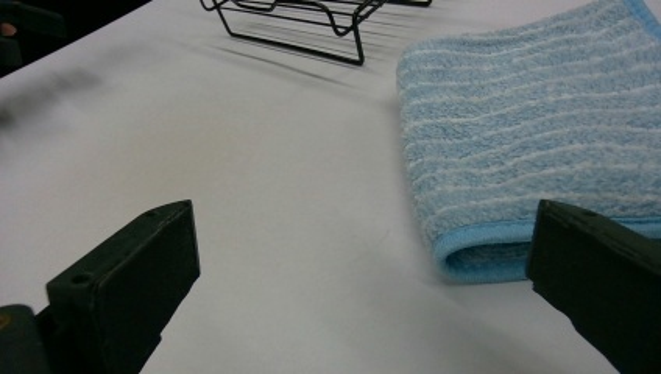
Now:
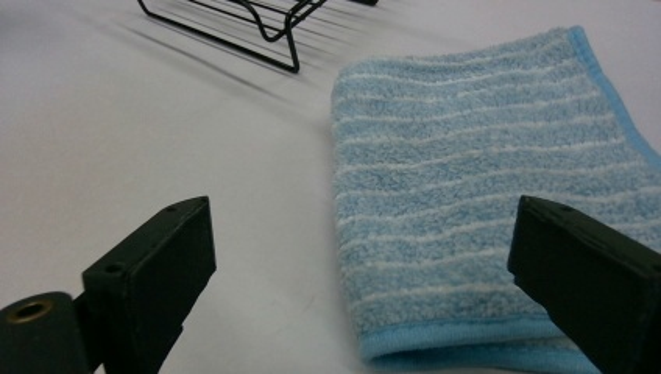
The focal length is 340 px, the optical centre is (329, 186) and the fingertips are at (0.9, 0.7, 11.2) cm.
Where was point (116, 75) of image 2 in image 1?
[208, 82]
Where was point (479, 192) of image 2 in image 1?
[538, 131]
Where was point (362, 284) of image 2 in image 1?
[434, 202]
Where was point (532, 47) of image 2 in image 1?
[585, 14]
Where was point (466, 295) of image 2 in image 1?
[530, 201]
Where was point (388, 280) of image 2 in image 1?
[457, 197]
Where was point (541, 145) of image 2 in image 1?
[598, 92]
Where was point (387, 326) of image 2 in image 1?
[459, 228]
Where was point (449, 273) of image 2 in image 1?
[513, 188]
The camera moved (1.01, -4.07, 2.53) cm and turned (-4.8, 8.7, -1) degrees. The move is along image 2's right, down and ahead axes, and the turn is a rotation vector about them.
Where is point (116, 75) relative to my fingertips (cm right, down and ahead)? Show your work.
Same point in image 1: (208, 82)
Lens distortion: small
Without the rotation = (208, 82) rotated by (4.8, -8.7, 1) degrees = (143, 38)
Parallax in y = 38 − 75 = -37 px
Pixels from centre = 38 − 186 = -148 px
Depth = (focal length × move down − pixels from centre × move ahead) / parallax = (340 × (-4.07) − (-148) × 2.53) / (-37) = (-1383.8 − (-374.44)) / (-37) = -1009.36 / (-37) = 27.3 cm
Right of the camera ≈ -17.4 cm
Down from the camera ≈ -9.0 cm
From the fingertips = (right, down, depth) − fingertips = (-17.4, -9.0, 27.3) − (0.9, 0.7, 11.2) = (-18.3, -9.7, 16.1) cm
Is that point where the fingertips would close? no
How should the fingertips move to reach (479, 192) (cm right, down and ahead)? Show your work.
Same point in image 1: (538, 131)
Lens distortion: small
Without the rotation = (538, 131) rotated by (4.8, -8.7, 1) degrees = (476, 110)
Parallax in y = 110 − 192 = -82 px
Pixels from centre = 110 − 186 = -76 px
Depth = (focal length × move down − pixels from centre × move ahead) / parallax = (340 × (-4.07) − (-76) × 2.53) / (-82) = (-1383.8 − (-192.28)) / (-82) = -1191.52 / (-82) = 14.5 cm
Right of the camera = (x − centre x) × depth / focal length = (479 − 329) × 14.5 / 340 = 6.4 cm
Down from the camera = (y − centre y) × depth / focal length = (192 − 186) × 14.5 / 340 = 0.3 cm
From the fingertips = (right, down, depth) − fingertips = (6.4, 0.3, 14.5) − (0.9, 0.7, 11.2) = (5.5, -0.4, 3.3) cm
Is that point where the fingertips would close? no
